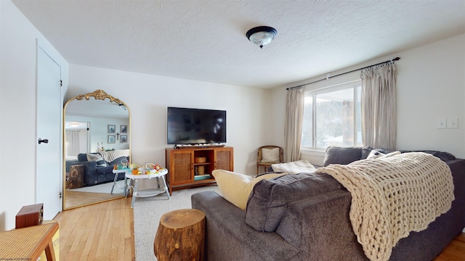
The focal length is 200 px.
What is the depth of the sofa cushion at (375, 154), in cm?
231.6
